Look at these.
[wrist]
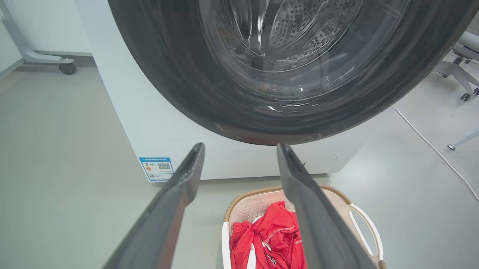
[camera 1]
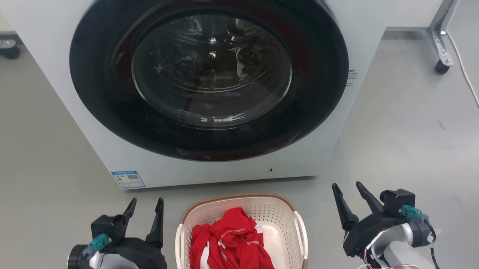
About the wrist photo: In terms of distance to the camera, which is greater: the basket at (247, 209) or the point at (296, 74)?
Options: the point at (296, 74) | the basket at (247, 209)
the basket at (247, 209)
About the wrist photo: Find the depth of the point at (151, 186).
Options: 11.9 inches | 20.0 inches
20.0 inches
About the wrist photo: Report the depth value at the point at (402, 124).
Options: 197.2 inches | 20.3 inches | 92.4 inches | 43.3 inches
43.3 inches
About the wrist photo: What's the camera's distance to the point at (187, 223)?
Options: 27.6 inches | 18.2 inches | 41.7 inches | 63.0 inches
18.2 inches
